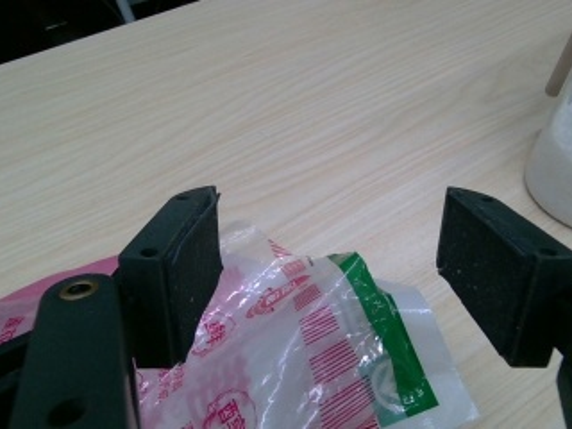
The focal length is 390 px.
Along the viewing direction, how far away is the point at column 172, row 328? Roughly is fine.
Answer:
0.08 m.
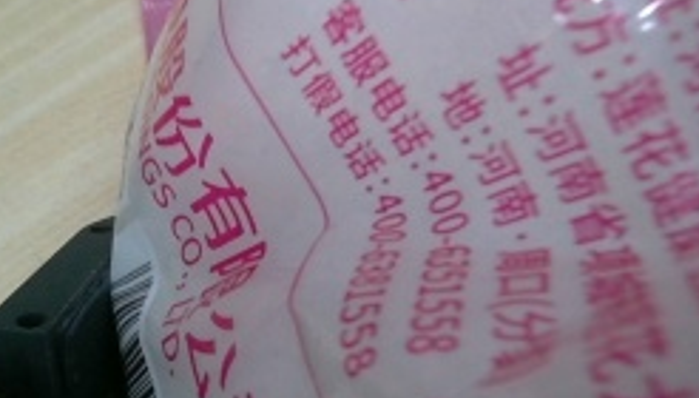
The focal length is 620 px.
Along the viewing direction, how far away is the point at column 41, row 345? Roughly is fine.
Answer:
0.07 m.
